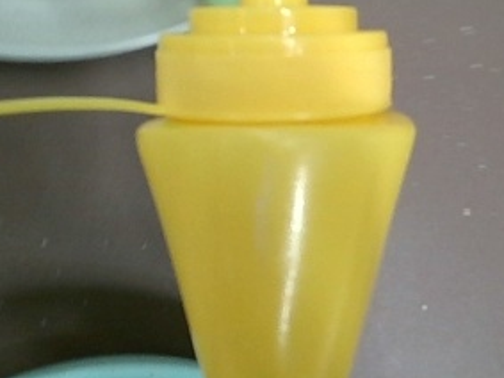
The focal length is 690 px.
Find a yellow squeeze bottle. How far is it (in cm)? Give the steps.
Position in the image: (276, 156)
Edges: (151, 189), (382, 249)
Apparent span = √((382 − 151)² + (249 − 189)²) = 239 px
Physical span ≈ 3.6 cm
Depth = focal length × physical span / apparent span = 690 × 3.6 / 239 = 10.4 cm
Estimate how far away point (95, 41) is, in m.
0.194
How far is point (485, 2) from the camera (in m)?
0.257
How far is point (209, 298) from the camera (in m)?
0.100
